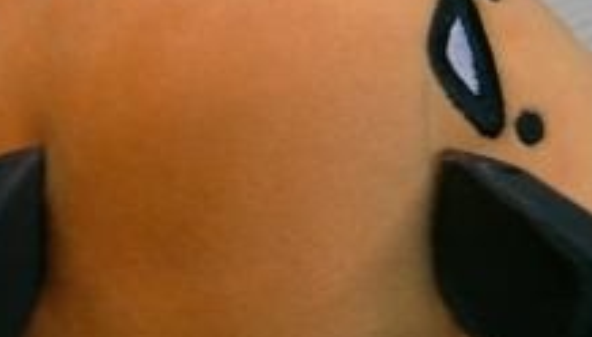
Depth estimate for the plush toy at pixel [243, 107], please.
[A] 9 cm
[B] 20 cm
[C] 4 cm
A
Depth reading at the spot at pixel [71, 278]?
[A] 4 cm
[B] 9 cm
B
What's the range from the camera to the spot at pixel [61, 243]?
[A] 9 cm
[B] 13 cm
A
Tell me the distance from the camera to the spot at pixel [419, 153].
[A] 30 cm
[B] 15 cm
[C] 21 cm
[D] 10 cm
D
